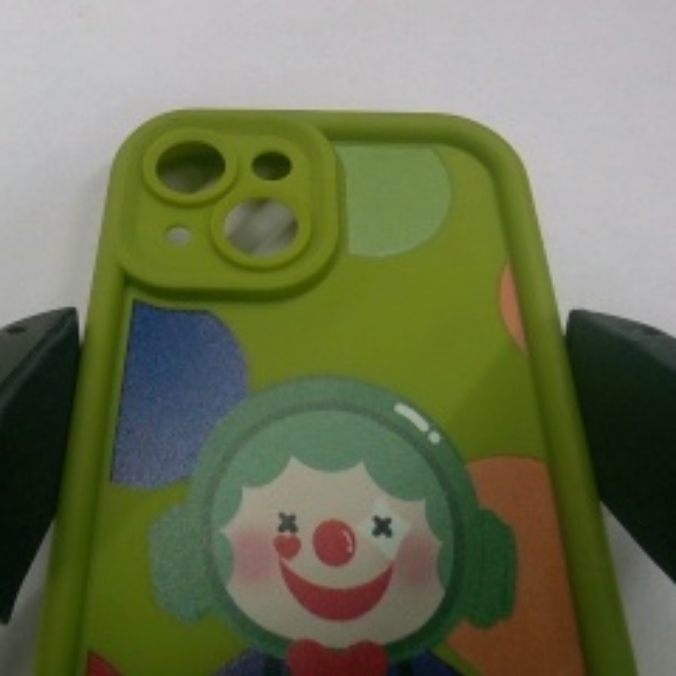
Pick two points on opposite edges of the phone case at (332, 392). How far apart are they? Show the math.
True size ≈ 6.7 cm
Endpoints: (77, 392), (573, 392)
Size in pixels = 573 - 77 = 496 px
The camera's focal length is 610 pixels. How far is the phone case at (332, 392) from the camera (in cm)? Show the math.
Depth = focal length × true size / size in pixels = 610 × 6.7 / 496 = 8.2 cm
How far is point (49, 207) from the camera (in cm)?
12.6
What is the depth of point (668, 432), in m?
0.069
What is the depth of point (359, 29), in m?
0.149
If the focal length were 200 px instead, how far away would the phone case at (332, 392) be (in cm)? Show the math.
Depth = focal length × true size / size in pixels = 200 × 6.7 / 496 = 2.7 cm
